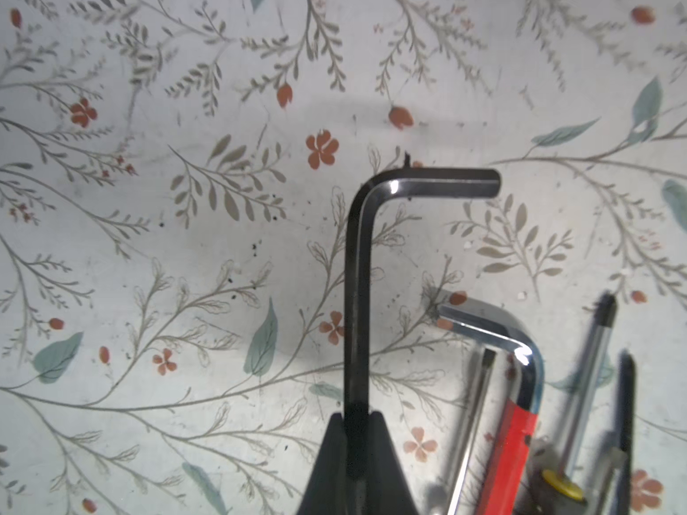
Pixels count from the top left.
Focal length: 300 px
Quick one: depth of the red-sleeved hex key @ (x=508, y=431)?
I'd say 4.8 inches.
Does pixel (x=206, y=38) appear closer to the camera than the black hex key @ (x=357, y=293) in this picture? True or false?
False
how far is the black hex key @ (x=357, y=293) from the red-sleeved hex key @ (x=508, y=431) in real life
Approximately 3.7 inches.
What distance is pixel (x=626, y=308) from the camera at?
That's 4.9 inches.
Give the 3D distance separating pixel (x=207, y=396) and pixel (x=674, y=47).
I get 10.2 inches.
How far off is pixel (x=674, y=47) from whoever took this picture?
It's about 4.9 inches away.
